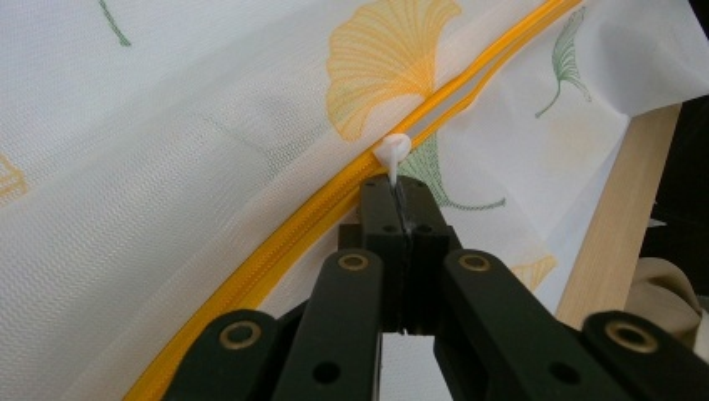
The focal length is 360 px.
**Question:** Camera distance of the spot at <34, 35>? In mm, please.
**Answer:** The depth is 100 millimeters.

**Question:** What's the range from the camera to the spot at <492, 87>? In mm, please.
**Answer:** Roughly 185 millimeters from the viewpoint.

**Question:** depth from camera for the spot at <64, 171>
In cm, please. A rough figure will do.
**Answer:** It's roughly 10 centimeters from the lens.

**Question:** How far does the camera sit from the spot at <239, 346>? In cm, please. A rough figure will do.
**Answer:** Depth: 6 centimeters.

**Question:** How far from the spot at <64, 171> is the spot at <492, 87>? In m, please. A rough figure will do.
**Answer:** 0.18 meters or so.

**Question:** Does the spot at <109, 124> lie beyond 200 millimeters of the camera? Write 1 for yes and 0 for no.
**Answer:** 0

